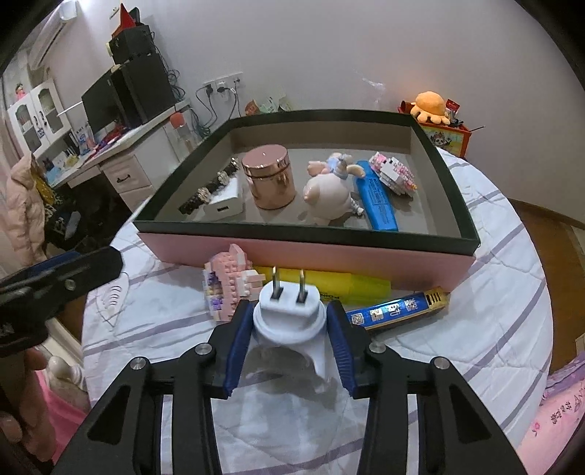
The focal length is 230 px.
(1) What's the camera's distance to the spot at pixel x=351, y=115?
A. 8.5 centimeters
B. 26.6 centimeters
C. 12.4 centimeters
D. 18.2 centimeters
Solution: B
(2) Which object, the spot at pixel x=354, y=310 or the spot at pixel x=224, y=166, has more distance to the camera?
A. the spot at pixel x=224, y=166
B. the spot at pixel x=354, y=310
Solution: A
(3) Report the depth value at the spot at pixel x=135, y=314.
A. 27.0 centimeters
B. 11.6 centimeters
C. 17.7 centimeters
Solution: C
